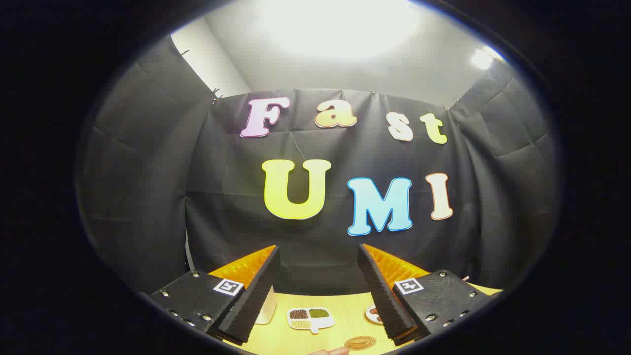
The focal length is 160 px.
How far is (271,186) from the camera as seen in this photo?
699mm

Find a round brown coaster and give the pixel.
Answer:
[360,342]

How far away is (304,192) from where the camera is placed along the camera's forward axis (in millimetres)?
702

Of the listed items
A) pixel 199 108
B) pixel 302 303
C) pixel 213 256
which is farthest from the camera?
pixel 199 108

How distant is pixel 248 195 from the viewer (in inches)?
26.96

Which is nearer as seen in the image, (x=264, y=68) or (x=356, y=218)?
(x=356, y=218)

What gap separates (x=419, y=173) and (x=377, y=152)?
0.270 meters

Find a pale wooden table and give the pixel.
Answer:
(345, 305)

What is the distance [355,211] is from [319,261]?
300 millimetres

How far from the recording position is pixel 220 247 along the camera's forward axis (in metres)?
0.619

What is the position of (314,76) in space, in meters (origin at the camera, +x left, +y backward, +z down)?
(0.068, -1.502, -1.448)

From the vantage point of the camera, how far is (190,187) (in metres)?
0.665

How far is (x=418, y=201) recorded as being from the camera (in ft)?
2.344

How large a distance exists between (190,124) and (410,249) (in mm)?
1440

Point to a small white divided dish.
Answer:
(309, 319)

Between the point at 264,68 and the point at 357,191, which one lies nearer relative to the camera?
the point at 357,191

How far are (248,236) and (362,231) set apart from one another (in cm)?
50.9

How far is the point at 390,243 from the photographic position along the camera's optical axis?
660 mm

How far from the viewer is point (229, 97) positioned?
2.746ft

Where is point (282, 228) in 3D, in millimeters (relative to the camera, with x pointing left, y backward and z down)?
(163, -663, 219)
